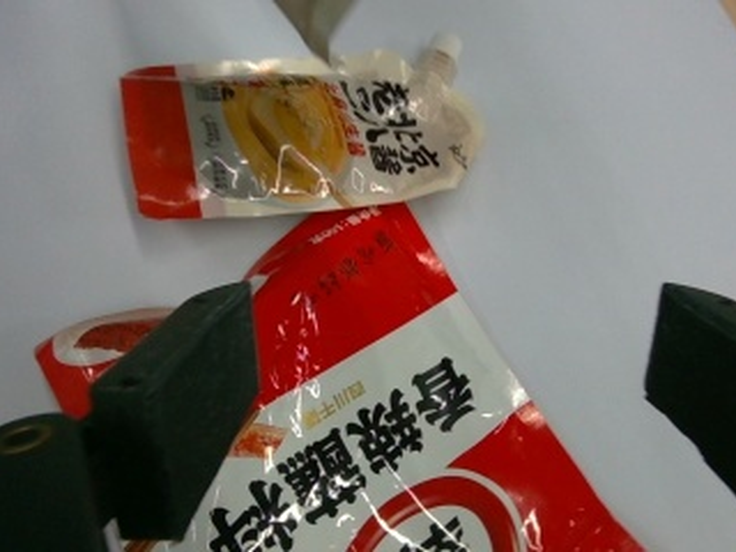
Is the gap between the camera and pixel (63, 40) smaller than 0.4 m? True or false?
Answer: true
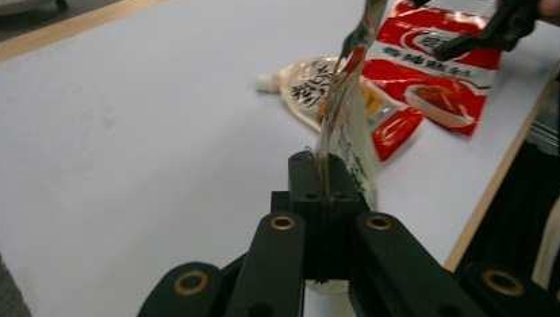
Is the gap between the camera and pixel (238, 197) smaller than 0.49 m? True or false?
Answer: true
